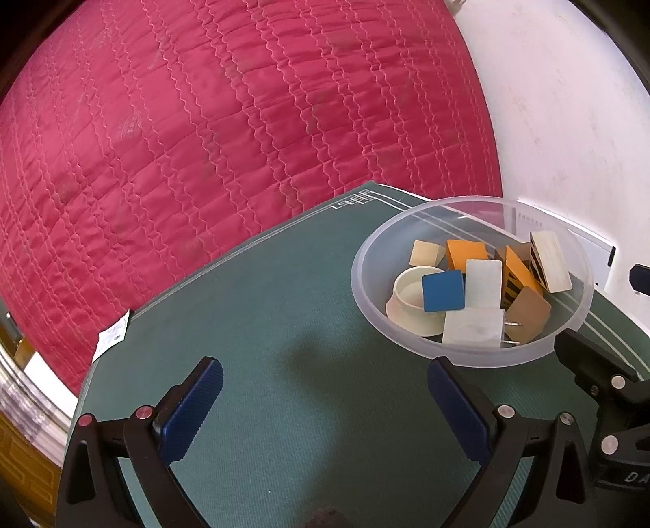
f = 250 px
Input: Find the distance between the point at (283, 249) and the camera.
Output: 40.4 cm
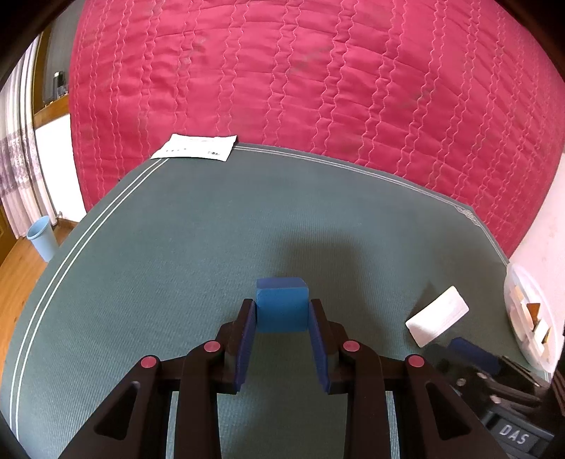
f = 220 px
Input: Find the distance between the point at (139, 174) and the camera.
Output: 27.5 cm
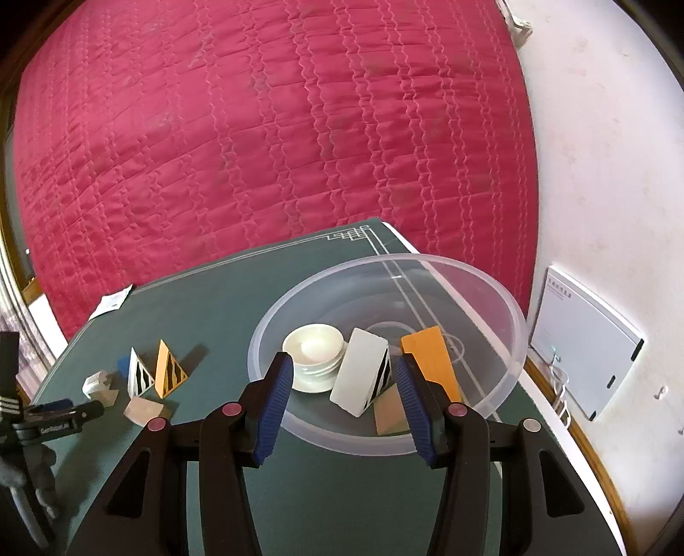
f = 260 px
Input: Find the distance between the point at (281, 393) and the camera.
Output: 9.5 cm
